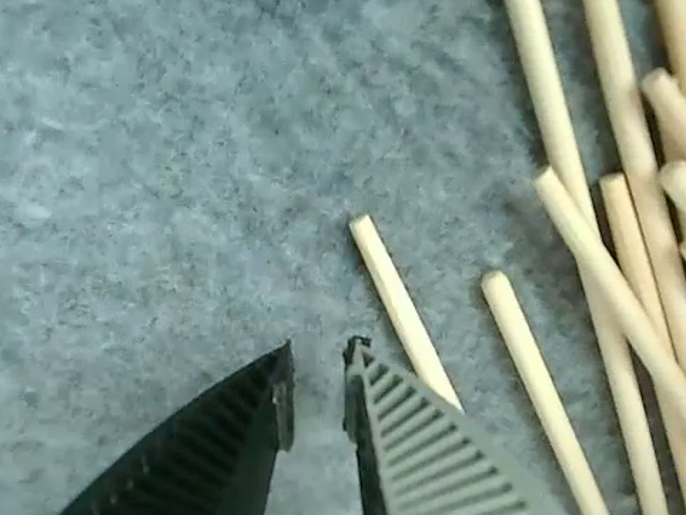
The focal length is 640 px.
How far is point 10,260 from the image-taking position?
0.408 feet

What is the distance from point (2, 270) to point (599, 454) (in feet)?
0.458

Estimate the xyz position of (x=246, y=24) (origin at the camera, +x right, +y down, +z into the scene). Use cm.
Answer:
(-1.7, -4.2, 11.6)

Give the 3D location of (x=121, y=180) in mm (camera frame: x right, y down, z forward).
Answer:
(-42, -15, 122)

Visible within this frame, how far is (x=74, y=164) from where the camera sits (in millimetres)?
120

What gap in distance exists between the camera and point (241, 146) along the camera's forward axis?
123 mm

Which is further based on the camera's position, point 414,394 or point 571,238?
point 571,238

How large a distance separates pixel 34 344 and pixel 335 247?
66 mm

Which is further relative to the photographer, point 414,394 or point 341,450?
point 341,450

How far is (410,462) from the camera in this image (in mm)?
93

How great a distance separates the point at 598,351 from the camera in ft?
0.481

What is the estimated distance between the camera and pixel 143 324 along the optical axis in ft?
0.434

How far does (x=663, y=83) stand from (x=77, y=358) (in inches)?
4.91

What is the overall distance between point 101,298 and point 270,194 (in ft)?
0.134

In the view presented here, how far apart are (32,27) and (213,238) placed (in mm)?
49

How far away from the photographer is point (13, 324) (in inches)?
5.07

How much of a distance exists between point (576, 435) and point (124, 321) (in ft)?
0.349

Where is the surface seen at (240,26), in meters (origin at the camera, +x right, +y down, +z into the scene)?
(-0.018, -0.041, 0.116)

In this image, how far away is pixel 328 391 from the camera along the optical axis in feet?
0.465

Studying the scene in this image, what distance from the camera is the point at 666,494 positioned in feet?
0.535
